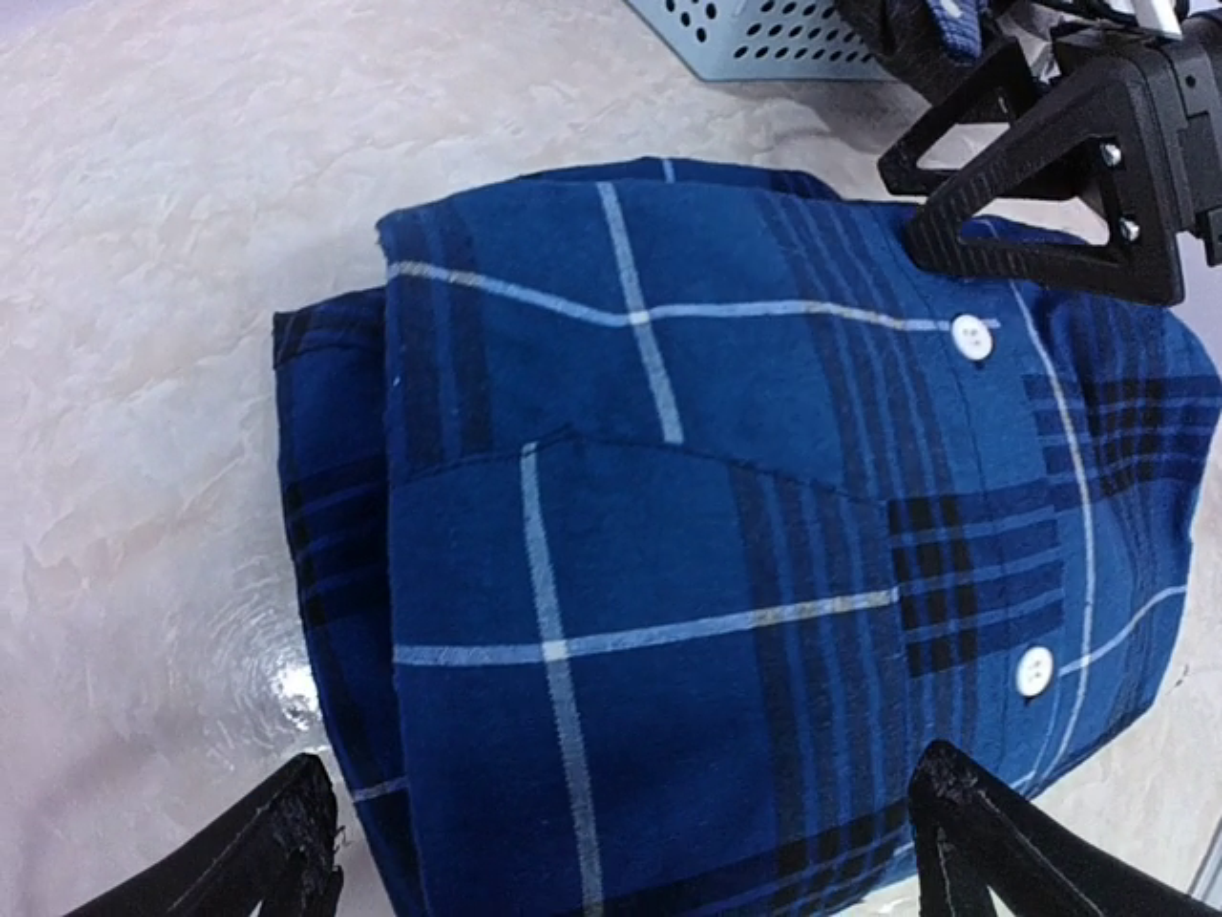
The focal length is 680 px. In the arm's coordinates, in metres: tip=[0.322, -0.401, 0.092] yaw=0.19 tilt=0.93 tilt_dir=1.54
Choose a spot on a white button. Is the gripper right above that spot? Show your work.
White button: pixel (1033, 677)
Where the gripper would land: (610, 791)
Gap right in the image ~ 0.110 m
Gap up in the image ~ 0.014 m
Image right, in the arm's axes = (cos(yaw), sin(yaw)) = (cos(0.19), sin(0.19)) = (0.982, 0.189)
Image up, in the arm's axes = (-sin(yaw), cos(yaw)) = (-0.189, 0.982)
Move = gap right * image right + gap up * image up = 0.110 * (0.982, 0.189) + 0.014 * (-0.189, 0.982) = (0.105, 0.035) m
Target = tip + move = (0.322, -0.401) + (0.105, 0.035) = (0.427, -0.366) m
Distance to move = sqrt(0.105**2 + 0.035**2) = 0.111 m
Lined up (within 0.02 m)? 0.111 >= 0.02, so no
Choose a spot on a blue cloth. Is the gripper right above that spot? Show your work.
Blue cloth: pixel (676, 533)
Where the gripper would land: (610, 791)
Gap right in the image ~ 0.010 m
Gap up in the image ~ 0.043 m
Image right, in the arm's axes = (cos(yaw), sin(yaw)) = (cos(0.19), sin(0.19)) = (0.982, 0.189)
Image up, in the arm's axes = (-sin(yaw), cos(yaw)) = (-0.189, 0.982)
Move = gap right * image right + gap up * image up = 0.010 * (0.982, 0.189) + 0.043 * (-0.189, 0.982) = (0.002, 0.044) m
Target = tip + move = (0.322, -0.401) + (0.002, 0.044) = (0.324, -0.357) m
Distance to move = sqrt(0.002**2 + 0.044**2) = 0.044 m
Lined up (within 0.02 m)? 0.044 >= 0.02, so no
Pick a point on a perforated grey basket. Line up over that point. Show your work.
Perforated grey basket: pixel (732, 39)
Where the gripper would land: (610, 791)
Gap right in the image ~ 0.077 m
Gap up in the image ~ 0.308 m
Image right, in the arm's axes = (cos(yaw), sin(yaw)) = (cos(0.19), sin(0.19)) = (0.982, 0.189)
Image up, in the arm's axes = (-sin(yaw), cos(yaw)) = (-0.189, 0.982)
Move = gap right * image right + gap up * image up = 0.077 * (0.982, 0.189) + 0.308 * (-0.189, 0.982) = (0.017, 0.317) m
Target = tip + move = (0.322, -0.401) + (0.017, 0.317) = (0.339, -0.084) m
Distance to move = sqrt(0.017**2 + 0.317**2) = 0.317 m
Lined up already (within 0.02 m)? 0.317 >= 0.02, so no
